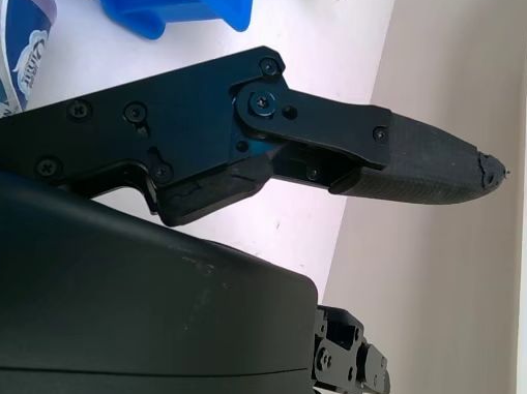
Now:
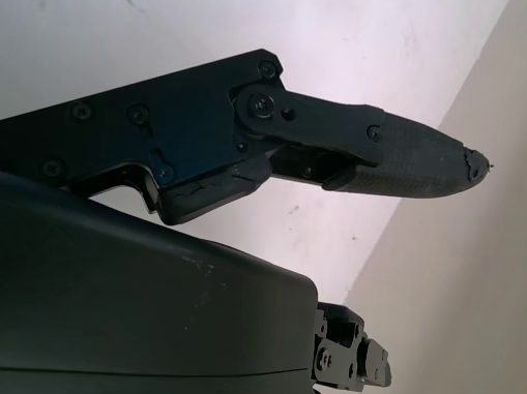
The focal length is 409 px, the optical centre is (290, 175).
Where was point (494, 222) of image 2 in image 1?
[420, 284]
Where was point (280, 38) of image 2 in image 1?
hidden
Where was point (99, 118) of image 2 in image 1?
on the gripper
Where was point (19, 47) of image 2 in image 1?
out of view
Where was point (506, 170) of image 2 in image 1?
[417, 232]
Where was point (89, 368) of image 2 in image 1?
on the gripper
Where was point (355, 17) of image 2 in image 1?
hidden
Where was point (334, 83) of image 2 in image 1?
hidden
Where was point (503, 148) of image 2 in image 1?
[408, 213]
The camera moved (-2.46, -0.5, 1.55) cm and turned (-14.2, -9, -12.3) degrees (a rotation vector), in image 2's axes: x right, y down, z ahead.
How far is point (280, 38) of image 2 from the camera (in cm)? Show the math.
Match in image 1: hidden, so can't triangulate
Estimated depth ≈ 24.9 cm
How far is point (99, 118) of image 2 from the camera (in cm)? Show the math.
Match in image 1: it moves with the camera, so can't triangulate
Estimated depth ≈ 7.1 cm
